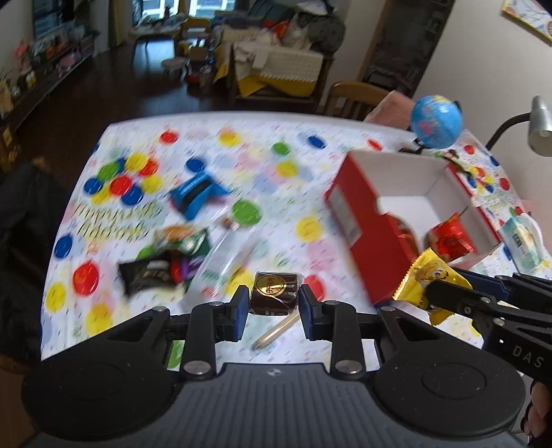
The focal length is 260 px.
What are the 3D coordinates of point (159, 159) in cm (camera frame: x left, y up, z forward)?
(21.1, 13.1, 43.3)

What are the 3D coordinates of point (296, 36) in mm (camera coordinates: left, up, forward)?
(-184, 1559, 1647)

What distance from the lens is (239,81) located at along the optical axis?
1.75 m

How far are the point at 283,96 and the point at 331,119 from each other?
1.57m

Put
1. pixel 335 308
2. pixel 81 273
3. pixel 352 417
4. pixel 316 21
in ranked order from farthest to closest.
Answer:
pixel 316 21
pixel 81 273
pixel 335 308
pixel 352 417

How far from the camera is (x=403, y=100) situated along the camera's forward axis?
2.801 ft

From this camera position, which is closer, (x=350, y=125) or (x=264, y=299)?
(x=264, y=299)

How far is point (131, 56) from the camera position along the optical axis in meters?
2.62

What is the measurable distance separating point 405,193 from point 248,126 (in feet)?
1.22

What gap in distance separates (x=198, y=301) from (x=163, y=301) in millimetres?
65

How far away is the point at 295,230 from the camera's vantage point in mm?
392

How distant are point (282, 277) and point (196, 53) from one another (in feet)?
10.12

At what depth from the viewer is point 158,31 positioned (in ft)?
7.11

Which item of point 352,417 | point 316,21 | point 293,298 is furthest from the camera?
point 316,21

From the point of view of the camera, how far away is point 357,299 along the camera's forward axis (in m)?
0.34

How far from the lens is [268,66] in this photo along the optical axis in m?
1.67

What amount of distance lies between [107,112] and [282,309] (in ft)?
7.76

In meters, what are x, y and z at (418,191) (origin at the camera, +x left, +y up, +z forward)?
(-0.322, 0.084, 0.504)

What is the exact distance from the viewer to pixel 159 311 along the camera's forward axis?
9.2cm

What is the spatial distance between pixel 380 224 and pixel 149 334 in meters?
0.30

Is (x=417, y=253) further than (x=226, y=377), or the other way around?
(x=417, y=253)

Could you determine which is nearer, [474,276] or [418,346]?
[418,346]

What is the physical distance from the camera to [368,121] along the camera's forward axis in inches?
37.87
